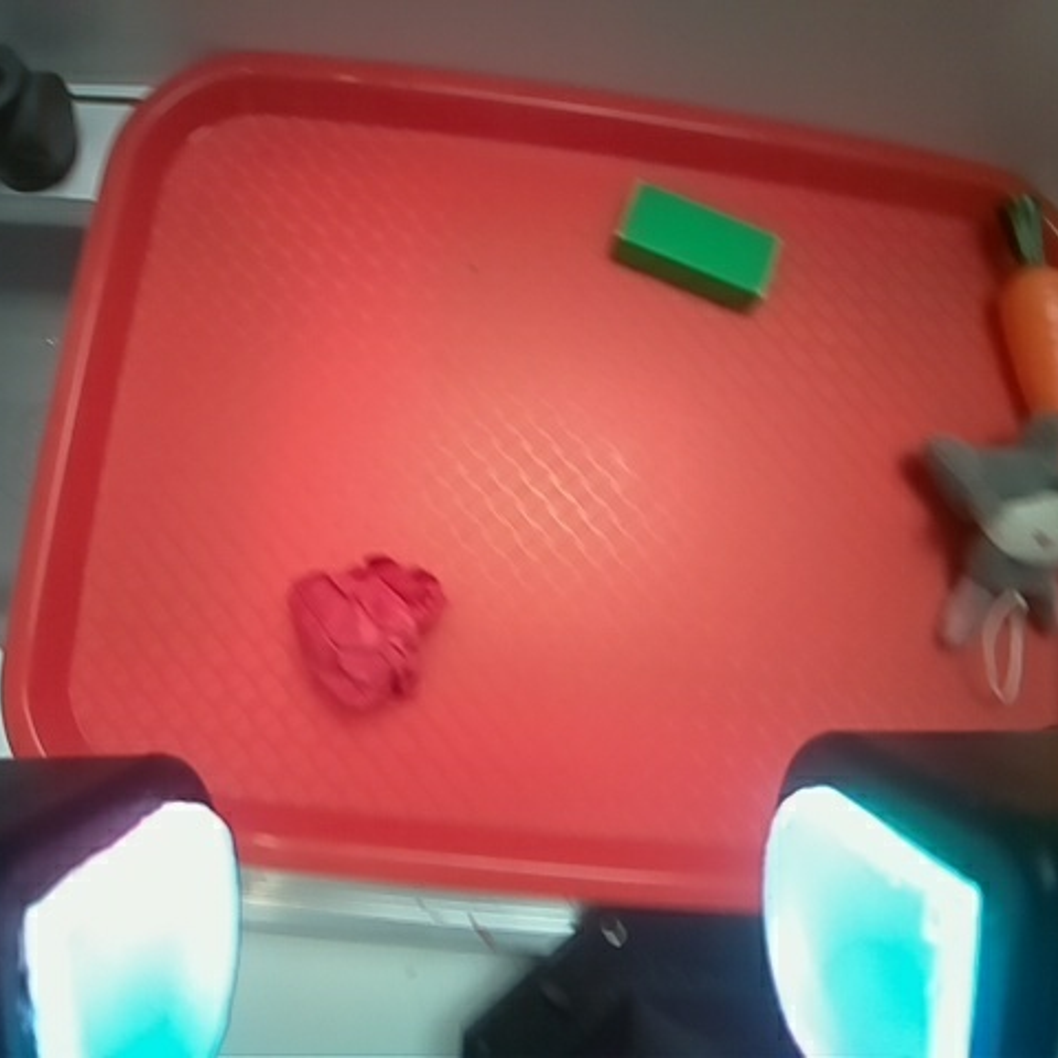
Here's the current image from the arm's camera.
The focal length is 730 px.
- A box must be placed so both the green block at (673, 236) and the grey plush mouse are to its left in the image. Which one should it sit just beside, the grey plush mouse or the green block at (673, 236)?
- The grey plush mouse.
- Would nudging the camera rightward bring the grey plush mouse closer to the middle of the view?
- Yes.
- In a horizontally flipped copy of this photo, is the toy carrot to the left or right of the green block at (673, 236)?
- Left.
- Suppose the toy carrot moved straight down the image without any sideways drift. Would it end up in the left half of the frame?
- No.
